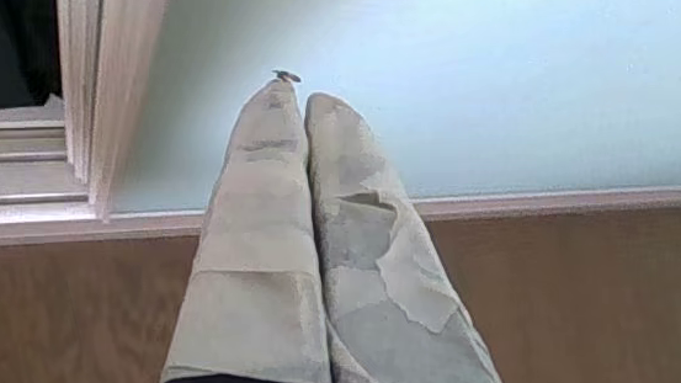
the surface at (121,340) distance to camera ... 82 centimeters.
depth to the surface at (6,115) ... 75 centimeters.
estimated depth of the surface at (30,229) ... 75 centimeters.
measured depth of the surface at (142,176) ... 63 centimeters.
